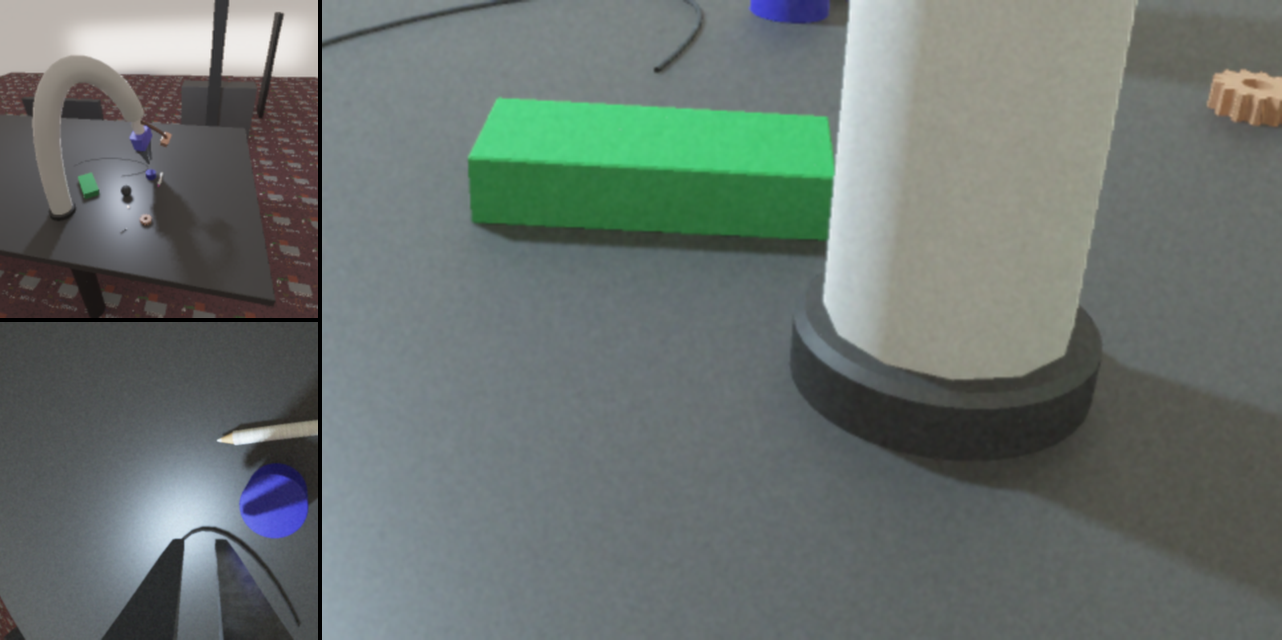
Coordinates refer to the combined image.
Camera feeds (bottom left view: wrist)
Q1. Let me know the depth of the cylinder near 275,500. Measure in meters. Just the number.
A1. 0.156

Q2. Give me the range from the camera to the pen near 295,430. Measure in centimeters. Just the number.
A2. 15.3

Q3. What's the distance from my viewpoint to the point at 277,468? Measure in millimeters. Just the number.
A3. 162

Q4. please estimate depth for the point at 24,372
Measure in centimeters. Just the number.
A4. 25.8

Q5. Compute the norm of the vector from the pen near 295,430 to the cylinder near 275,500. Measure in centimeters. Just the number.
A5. 4.5

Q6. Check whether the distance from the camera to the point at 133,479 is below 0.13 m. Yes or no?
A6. no

